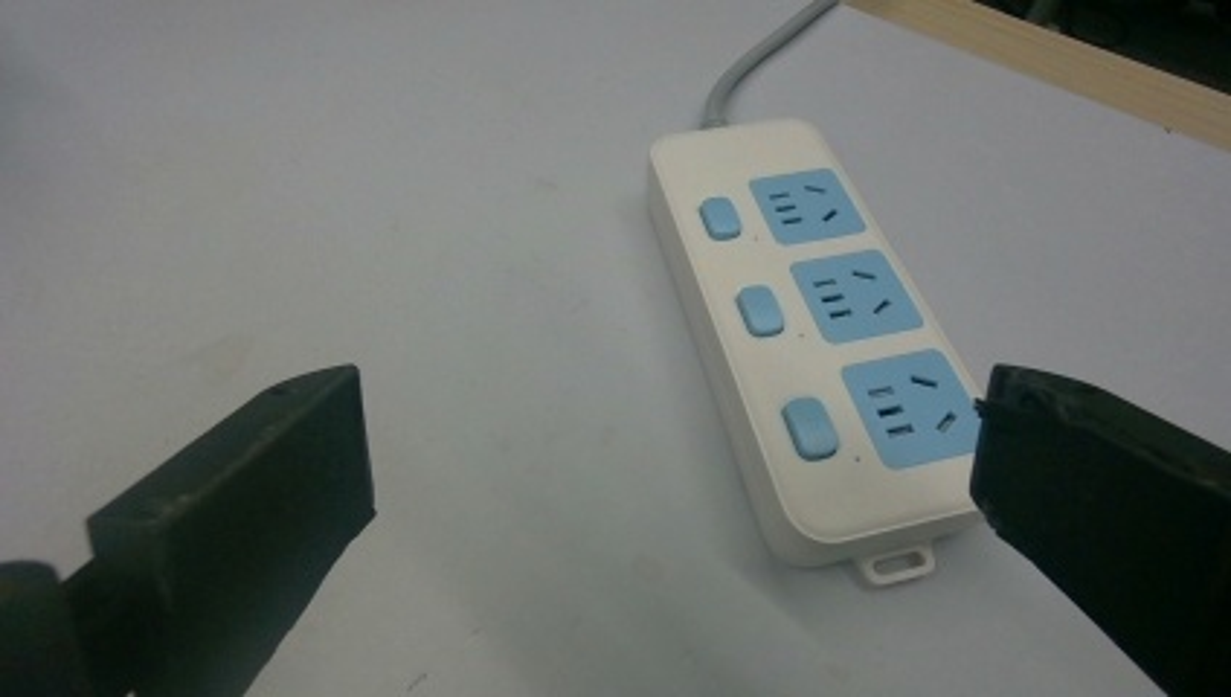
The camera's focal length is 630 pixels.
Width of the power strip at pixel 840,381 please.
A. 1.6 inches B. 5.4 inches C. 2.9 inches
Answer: C.
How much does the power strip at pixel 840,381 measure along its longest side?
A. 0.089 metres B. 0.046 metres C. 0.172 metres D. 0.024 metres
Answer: C.
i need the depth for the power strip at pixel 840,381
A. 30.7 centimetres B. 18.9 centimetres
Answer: B.
